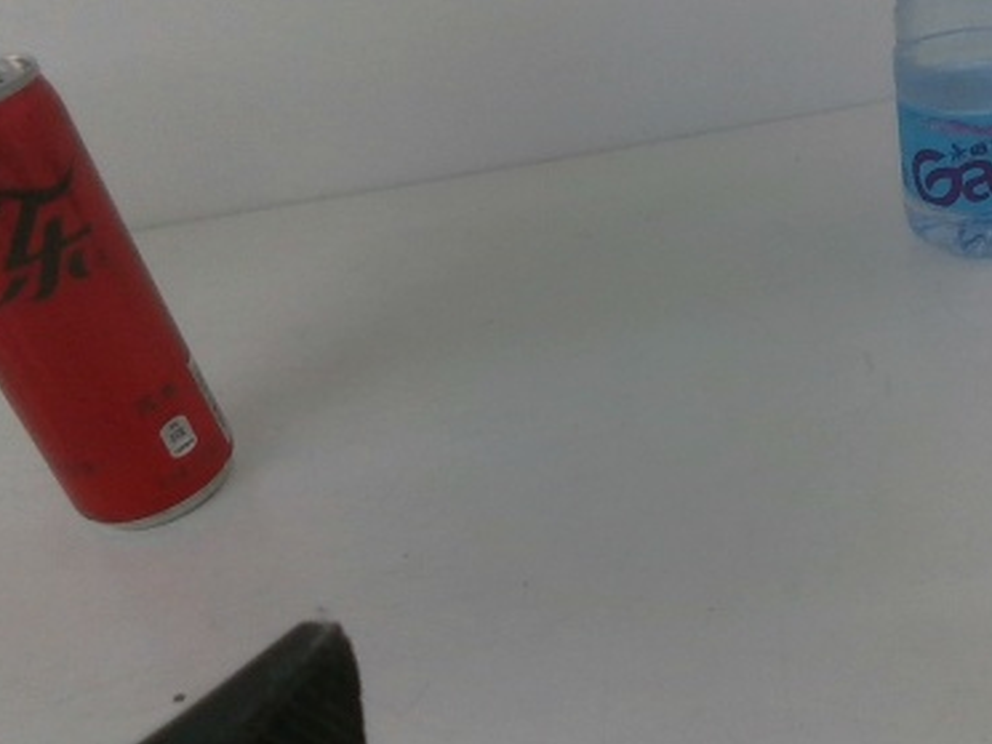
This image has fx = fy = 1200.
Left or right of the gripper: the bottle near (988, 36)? Looks like right.
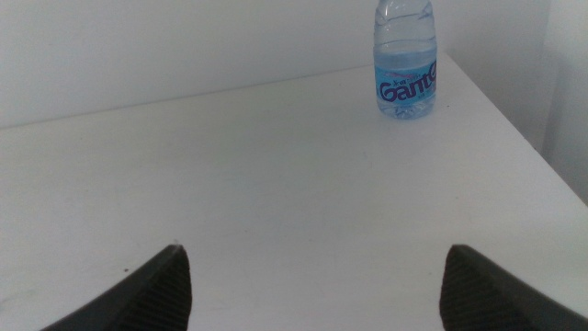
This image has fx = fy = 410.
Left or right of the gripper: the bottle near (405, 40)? Looks like right.
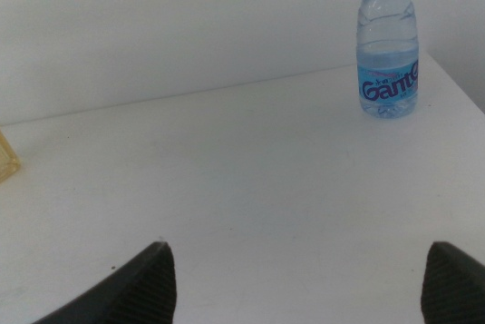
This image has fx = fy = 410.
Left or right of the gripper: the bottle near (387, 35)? Looks like right.
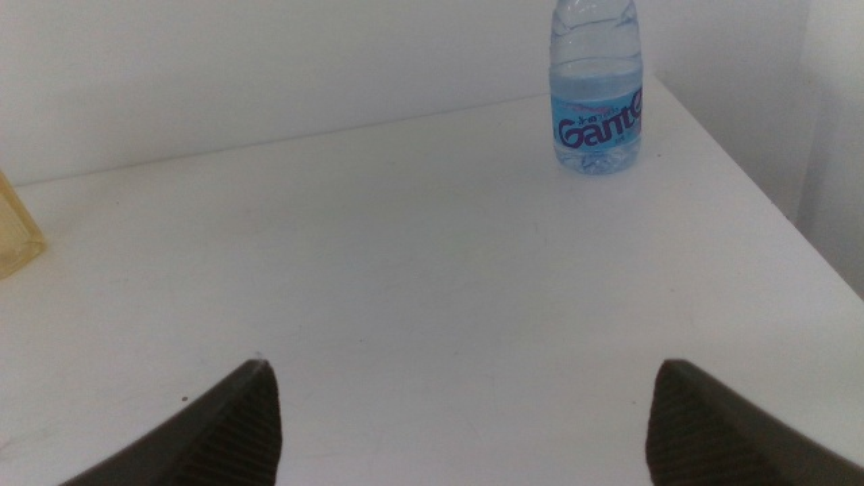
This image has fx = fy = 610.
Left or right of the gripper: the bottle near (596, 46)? Looks like right.
